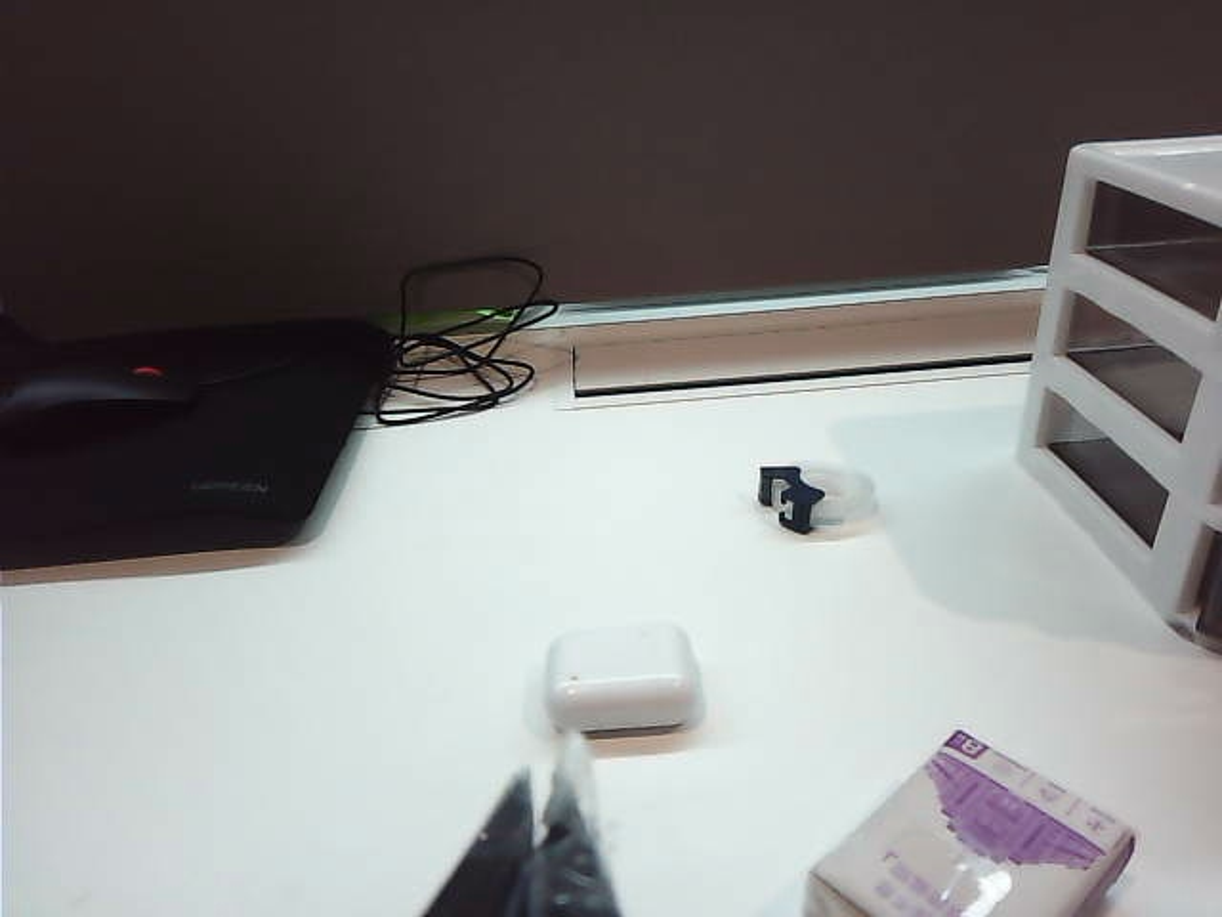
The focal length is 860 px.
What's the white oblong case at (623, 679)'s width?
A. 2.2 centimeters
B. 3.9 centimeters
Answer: B
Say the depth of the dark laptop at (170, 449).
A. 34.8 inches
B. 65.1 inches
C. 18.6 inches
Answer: C
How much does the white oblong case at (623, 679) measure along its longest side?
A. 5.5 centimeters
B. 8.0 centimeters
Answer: A
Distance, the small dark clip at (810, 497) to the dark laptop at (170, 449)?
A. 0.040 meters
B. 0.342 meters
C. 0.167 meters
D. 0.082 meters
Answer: B
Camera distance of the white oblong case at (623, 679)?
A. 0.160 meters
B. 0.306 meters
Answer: B
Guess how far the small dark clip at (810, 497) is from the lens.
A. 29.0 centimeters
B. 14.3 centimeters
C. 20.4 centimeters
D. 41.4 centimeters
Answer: D
